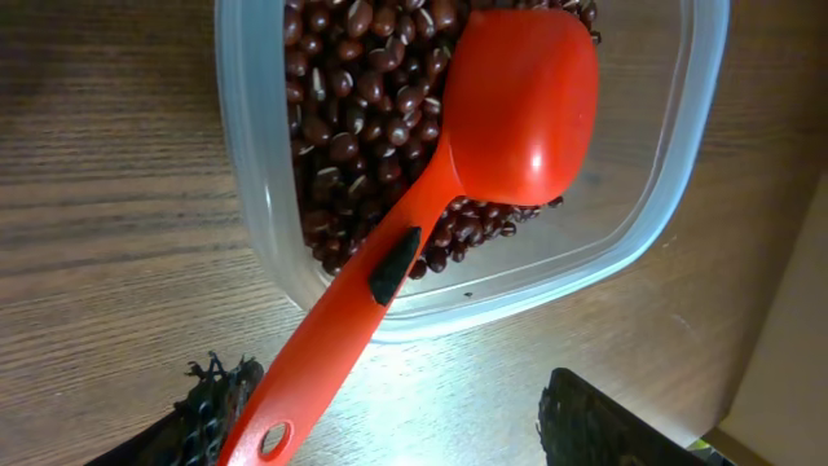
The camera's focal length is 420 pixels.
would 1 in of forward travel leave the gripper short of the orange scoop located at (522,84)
yes

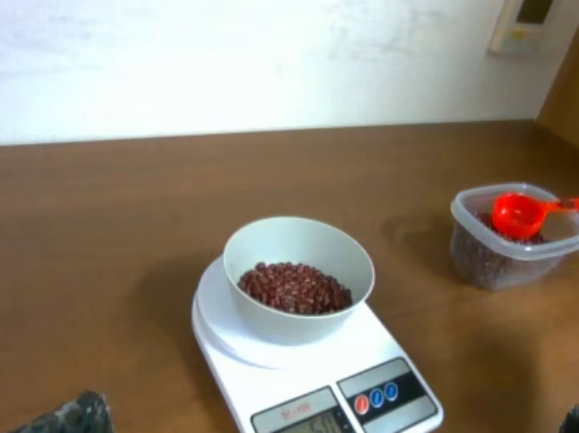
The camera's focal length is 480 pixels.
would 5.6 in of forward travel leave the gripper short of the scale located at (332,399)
yes

